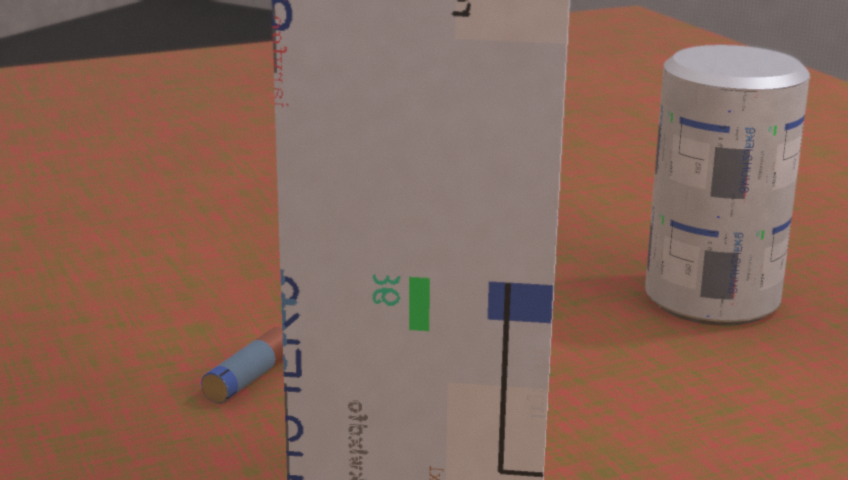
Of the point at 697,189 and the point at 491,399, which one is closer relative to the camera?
the point at 491,399

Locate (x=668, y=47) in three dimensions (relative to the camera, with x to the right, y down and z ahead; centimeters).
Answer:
(20.8, -16.4, 112.7)

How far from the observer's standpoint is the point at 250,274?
0.68 m

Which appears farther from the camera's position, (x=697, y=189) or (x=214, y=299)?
(x=214, y=299)

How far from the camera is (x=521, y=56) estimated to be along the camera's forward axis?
35.2 centimetres

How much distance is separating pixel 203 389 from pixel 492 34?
0.26m

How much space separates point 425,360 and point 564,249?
336 mm

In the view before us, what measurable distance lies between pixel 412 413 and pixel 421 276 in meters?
0.04

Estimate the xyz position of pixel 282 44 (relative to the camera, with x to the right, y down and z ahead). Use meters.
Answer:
(-0.038, -0.053, 0.359)

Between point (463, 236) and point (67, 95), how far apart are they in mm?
668

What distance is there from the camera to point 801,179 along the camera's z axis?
2.704 feet

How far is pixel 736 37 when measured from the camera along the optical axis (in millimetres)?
3587

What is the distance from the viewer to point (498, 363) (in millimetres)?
388

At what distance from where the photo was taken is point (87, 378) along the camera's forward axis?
0.58 metres

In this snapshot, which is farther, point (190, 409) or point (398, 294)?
point (190, 409)

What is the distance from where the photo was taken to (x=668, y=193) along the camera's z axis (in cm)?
62.1

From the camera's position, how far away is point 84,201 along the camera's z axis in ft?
2.54

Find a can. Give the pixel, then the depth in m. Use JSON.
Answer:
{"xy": [725, 182], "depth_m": 0.600}
